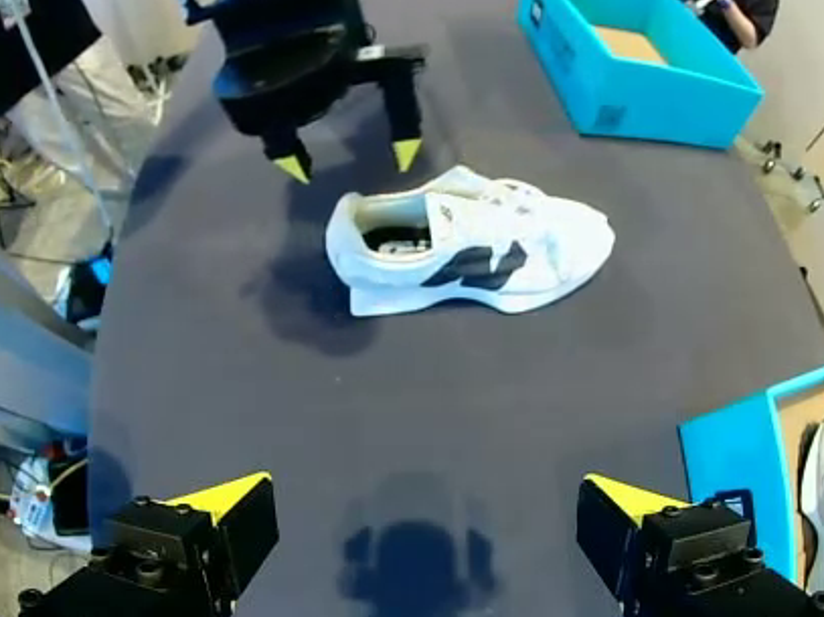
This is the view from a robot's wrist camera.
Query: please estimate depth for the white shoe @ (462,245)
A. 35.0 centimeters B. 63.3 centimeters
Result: A
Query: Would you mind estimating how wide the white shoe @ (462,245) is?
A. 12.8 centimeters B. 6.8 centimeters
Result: A
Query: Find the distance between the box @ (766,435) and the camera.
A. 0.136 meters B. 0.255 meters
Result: B
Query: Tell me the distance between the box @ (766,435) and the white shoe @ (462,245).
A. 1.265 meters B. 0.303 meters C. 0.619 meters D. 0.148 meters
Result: B
